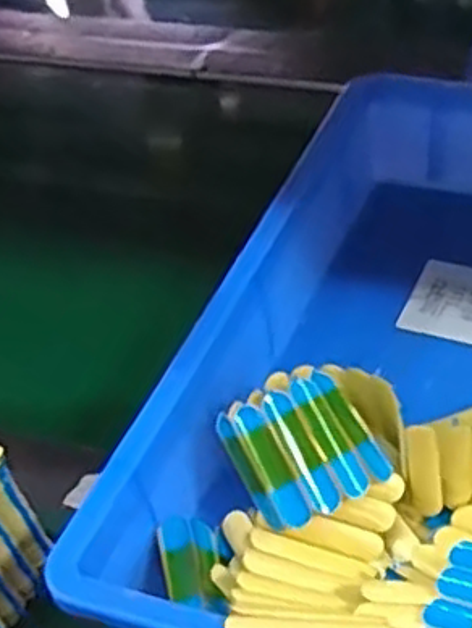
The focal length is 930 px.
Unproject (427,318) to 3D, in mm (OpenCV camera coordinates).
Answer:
(120, 3, 578)

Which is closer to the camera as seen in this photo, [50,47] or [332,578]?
[332,578]

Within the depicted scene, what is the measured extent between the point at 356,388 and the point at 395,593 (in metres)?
0.11

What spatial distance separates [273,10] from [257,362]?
4.033ft

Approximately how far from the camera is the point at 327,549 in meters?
0.44

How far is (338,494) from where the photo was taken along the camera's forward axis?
0.43m

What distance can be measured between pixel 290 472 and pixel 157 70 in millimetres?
519

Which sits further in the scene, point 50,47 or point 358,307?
point 50,47

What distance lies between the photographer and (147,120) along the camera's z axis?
1066 mm

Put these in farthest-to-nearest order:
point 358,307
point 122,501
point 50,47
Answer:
point 50,47 → point 358,307 → point 122,501

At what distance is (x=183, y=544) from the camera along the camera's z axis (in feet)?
1.43

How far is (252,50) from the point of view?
33.64 inches

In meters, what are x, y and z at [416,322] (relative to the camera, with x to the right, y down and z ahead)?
(0.112, 0.005, 0.576)

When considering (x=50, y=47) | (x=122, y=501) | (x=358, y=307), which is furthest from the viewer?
(x=50, y=47)

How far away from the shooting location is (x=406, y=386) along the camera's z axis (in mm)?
544

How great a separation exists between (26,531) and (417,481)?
0.19 m

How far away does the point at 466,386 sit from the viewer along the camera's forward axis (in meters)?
0.54

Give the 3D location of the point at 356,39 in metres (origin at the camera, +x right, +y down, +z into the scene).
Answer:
(0.168, -0.373, 1.332)

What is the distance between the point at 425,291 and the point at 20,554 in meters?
0.30

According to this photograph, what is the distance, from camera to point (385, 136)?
0.65 m

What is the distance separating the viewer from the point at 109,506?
1.342 feet

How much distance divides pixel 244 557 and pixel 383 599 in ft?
0.24
